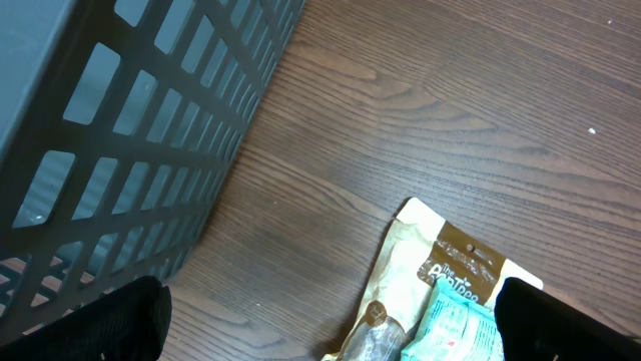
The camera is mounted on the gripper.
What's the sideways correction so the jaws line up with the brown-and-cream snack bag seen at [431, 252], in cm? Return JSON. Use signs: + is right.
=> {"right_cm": 10.4}
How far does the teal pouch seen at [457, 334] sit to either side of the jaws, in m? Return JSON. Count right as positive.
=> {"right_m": 0.117}
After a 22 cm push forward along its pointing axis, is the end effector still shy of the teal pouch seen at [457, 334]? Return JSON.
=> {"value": false}
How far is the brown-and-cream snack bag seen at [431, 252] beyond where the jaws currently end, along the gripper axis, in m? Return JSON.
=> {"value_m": 0.177}
